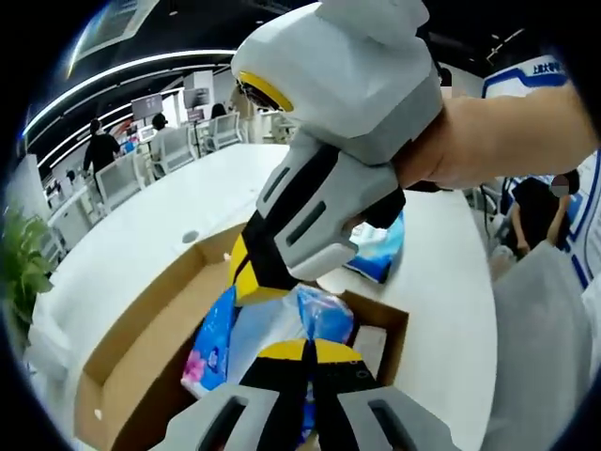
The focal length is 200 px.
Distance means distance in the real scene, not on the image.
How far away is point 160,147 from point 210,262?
2361 millimetres

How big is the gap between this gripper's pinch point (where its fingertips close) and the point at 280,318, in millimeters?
18

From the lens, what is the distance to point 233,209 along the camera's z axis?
1.435ft

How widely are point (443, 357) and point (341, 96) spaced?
0.943 ft

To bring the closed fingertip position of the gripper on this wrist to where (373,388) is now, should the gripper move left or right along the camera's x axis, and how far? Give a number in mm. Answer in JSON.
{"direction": "right", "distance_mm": 26}

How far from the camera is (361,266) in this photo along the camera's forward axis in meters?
0.268

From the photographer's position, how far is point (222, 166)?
689 millimetres

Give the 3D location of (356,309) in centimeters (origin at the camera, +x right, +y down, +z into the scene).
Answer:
(4.2, 5.7, 17.2)

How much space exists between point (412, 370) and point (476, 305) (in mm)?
173

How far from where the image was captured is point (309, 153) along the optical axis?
0.109m

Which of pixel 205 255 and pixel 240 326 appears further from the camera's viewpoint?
pixel 205 255

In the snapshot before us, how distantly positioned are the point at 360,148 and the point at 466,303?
12.71 inches

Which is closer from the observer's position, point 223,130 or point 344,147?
point 344,147

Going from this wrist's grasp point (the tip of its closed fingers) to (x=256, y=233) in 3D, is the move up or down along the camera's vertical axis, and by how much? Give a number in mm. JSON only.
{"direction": "up", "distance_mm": 59}

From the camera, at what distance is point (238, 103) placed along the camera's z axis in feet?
7.633

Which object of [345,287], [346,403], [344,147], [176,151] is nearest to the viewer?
[346,403]

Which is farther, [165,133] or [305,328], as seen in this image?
[165,133]

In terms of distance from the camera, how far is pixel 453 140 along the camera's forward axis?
6.3cm

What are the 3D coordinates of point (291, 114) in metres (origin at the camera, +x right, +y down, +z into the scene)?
(-0.008, -0.057, 0.071)

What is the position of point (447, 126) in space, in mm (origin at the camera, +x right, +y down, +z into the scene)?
(62, -54, 61)

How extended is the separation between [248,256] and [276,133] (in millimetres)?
4685

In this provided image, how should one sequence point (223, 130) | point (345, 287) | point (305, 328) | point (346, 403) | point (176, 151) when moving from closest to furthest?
1. point (346, 403)
2. point (305, 328)
3. point (345, 287)
4. point (176, 151)
5. point (223, 130)

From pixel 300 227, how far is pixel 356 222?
0.027 meters

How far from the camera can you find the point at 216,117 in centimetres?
214.7

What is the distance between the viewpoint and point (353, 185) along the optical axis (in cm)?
8.0

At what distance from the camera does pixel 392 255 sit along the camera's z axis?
0.906ft

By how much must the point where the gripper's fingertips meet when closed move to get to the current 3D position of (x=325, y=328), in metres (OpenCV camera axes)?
(0.012, 0.000, -0.008)
